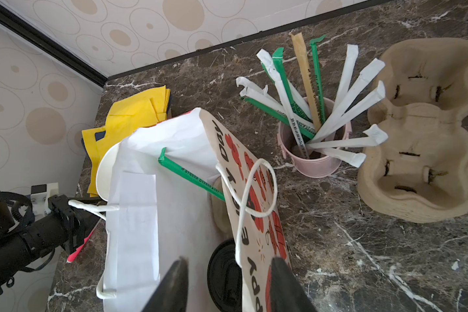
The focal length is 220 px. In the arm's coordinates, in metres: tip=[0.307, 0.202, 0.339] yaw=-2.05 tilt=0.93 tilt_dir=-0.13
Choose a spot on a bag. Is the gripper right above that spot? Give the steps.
Bag: pixel (162, 226)
Spot straight below the gripper: (311, 251)
Gap right in the image ≈ -0.141 m
Gap up in the image ≈ 0.027 m
Image right, in the arm's axes = (cos(yaw), sin(yaw)) = (cos(-2.05), sin(-2.05)) = (-0.461, -0.887)
Image up, in the arm's axes = (-sin(yaw), cos(yaw)) = (0.887, -0.461)
Move = gap right × image right + gap up × image up = -0.141 × (-0.461, -0.887) + 0.027 × (0.887, -0.461) = (0.089, 0.113) m
Target = tip + move = (0.307, 0.202) + (0.089, 0.113) = (0.396, 0.315) m
Distance to move = √(0.089² + 0.113²) = 0.144 m
Lined up (within 0.02 m)? 0.144 ≥ 0.02, so no
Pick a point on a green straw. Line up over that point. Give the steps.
Green straw: pixel (166, 162)
Spot straight below the gripper: (311, 251)
Gap right in the image ≈ -0.143 m
Gap up in the image ≈ 0.100 m
Image right, in the arm's axes = (cos(yaw), sin(yaw)) = (cos(-2.05), sin(-2.05)) = (-0.461, -0.887)
Image up, in the arm's axes = (-sin(yaw), cos(yaw)) = (0.887, -0.461)
Move = gap right × image right + gap up × image up = -0.143 × (-0.461, -0.887) + 0.100 × (0.887, -0.461) = (0.155, 0.081) m
Target = tip + move = (0.307, 0.202) + (0.155, 0.081) = (0.462, 0.283) m
Distance to move = √(0.155² + 0.081²) = 0.175 m
Lined up to begin with (within 0.02 m)? 0.175 ≥ 0.02, so no
